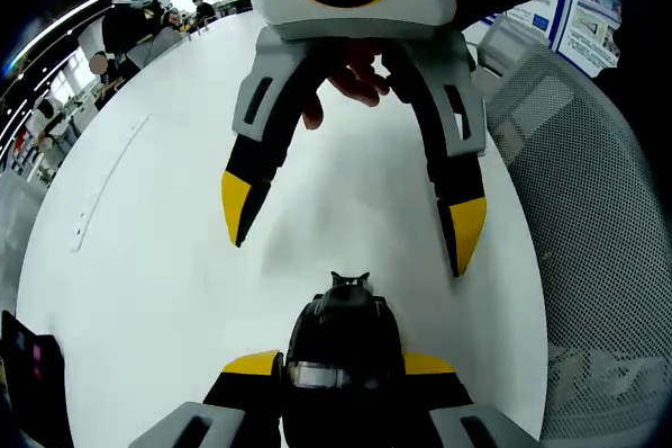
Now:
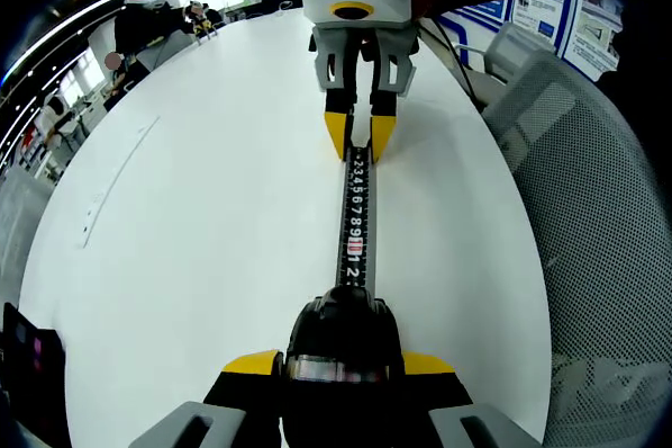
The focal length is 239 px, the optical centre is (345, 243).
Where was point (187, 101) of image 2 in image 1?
[177, 99]
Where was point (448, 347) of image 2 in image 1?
[446, 343]
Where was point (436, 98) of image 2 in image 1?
hidden
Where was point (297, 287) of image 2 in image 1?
[298, 288]
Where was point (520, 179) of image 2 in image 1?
[516, 172]
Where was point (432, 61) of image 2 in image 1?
hidden
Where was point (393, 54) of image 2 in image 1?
moved
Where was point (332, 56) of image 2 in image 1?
moved
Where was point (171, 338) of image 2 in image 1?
[169, 341]
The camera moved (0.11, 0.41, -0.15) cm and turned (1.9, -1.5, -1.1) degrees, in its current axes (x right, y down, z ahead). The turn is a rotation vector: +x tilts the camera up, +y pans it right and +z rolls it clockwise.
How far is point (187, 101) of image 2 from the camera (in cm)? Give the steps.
Match in image 1: (177, 99)
Lens distortion: too large to triangulate
Depth by eye ~ 34.0 cm
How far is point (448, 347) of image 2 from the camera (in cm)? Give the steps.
Match in image 1: (446, 343)
Lens distortion: too large to triangulate
Depth by eye ~ 14.5 cm
